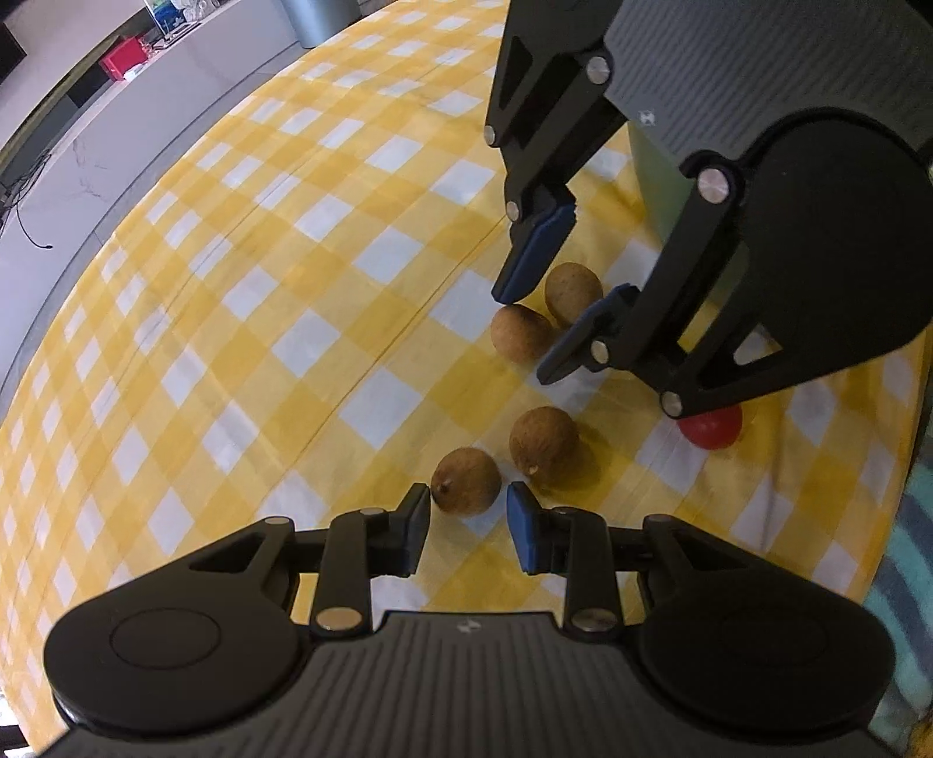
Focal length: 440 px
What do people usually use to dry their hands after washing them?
A towel
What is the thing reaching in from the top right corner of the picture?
It is a dark robotic gripper with two jaws.
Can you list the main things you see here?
Two grippers, small round brown items, a round red item, a checked tablecloth
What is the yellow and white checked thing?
A tablecloth
